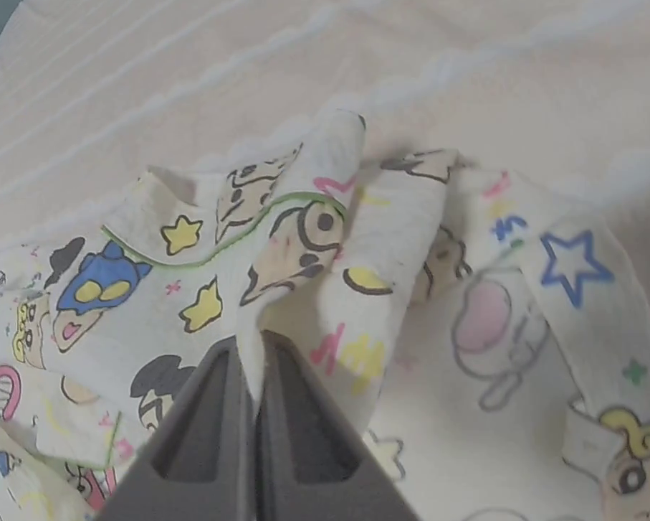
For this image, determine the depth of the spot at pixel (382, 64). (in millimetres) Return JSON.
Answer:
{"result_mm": 175}
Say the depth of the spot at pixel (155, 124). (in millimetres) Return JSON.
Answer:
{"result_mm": 237}
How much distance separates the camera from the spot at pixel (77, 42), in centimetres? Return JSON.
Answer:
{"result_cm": 38}
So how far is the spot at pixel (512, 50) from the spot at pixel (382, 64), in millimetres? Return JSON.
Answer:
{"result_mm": 65}
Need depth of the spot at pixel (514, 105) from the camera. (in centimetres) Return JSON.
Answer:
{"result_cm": 14}
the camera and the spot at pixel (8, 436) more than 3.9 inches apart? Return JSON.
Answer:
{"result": true}
